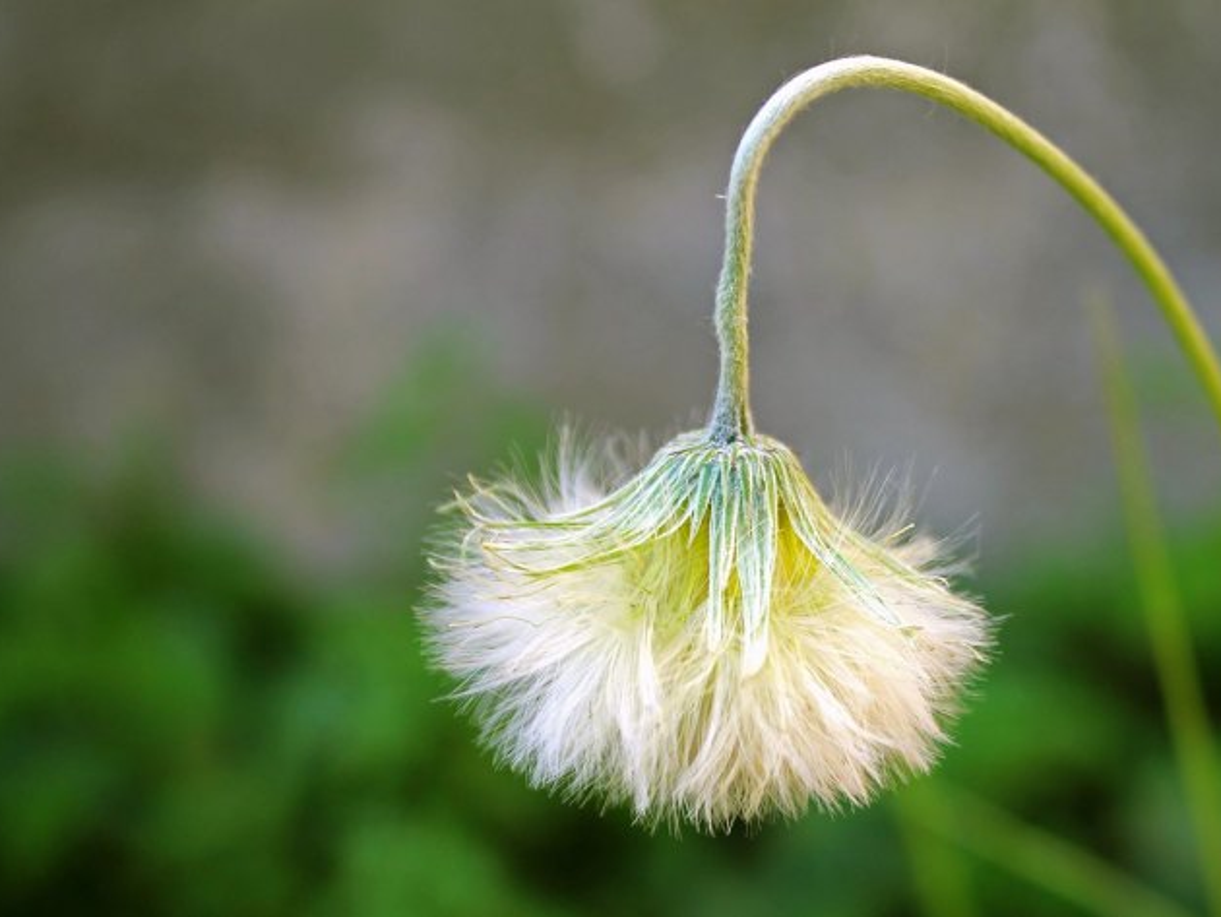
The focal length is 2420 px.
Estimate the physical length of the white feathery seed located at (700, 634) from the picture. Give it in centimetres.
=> close to 4 centimetres
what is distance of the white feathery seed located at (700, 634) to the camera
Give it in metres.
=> I'd estimate 0.20 metres.
